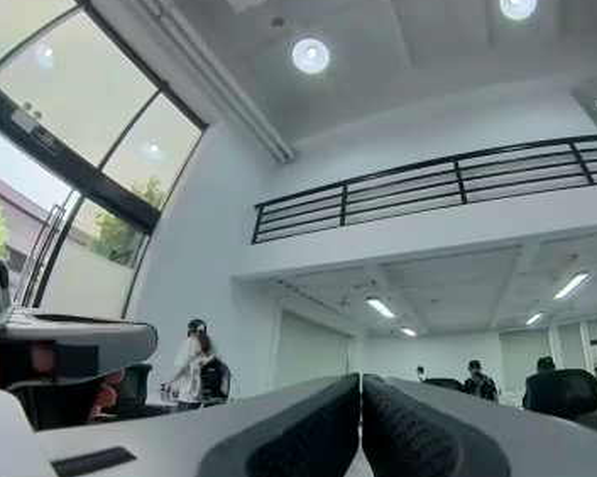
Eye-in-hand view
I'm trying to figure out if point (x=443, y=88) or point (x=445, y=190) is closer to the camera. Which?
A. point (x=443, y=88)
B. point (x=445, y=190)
B.

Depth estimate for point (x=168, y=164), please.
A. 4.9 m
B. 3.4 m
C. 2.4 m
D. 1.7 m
B.

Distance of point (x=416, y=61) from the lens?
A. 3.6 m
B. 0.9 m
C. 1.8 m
A.

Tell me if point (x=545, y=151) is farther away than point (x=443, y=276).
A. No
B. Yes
A.

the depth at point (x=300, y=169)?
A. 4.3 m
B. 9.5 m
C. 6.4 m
A.

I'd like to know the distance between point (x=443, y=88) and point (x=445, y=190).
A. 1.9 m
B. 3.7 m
A.

